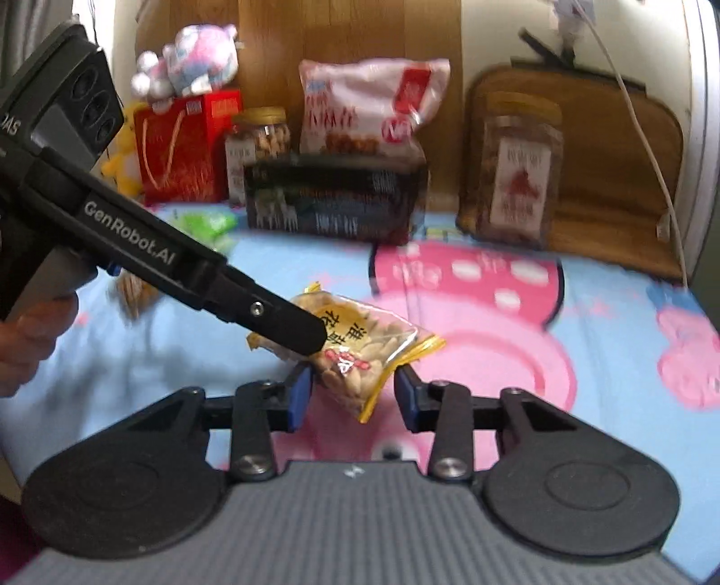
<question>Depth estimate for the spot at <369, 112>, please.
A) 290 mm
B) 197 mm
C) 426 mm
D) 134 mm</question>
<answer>C</answer>
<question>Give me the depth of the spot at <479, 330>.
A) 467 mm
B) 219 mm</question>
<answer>B</answer>
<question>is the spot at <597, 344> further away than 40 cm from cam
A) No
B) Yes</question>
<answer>A</answer>
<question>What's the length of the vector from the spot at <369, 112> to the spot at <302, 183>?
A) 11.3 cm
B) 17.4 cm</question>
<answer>B</answer>
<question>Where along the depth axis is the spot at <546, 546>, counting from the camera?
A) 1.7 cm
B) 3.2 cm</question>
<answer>B</answer>
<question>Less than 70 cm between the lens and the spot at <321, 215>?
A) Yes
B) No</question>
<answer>A</answer>
